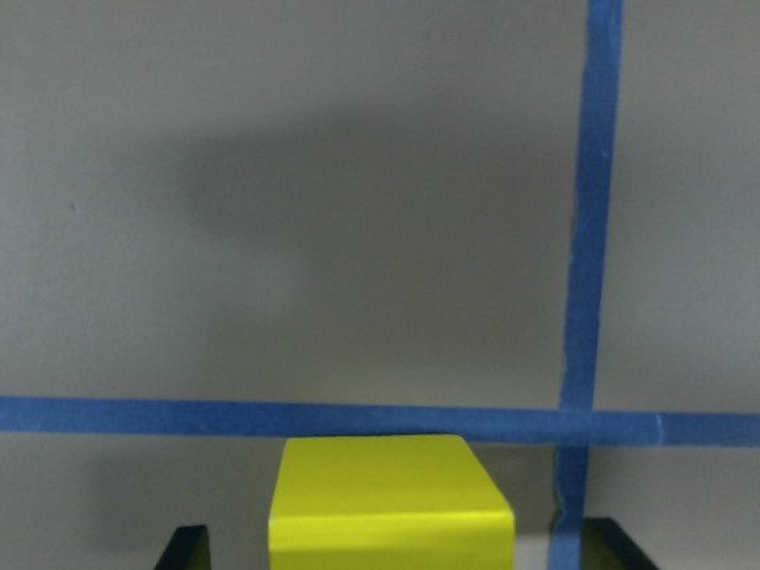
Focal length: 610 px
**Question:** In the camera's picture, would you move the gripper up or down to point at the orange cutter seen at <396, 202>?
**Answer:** orange cutter not visible

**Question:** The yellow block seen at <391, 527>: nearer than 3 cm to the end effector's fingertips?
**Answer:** nope

